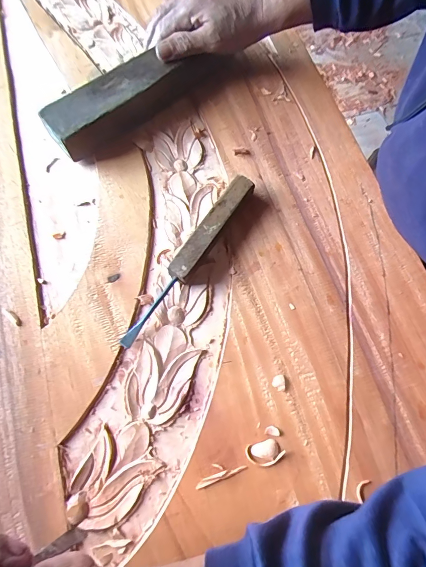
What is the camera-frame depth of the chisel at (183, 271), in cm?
36.2
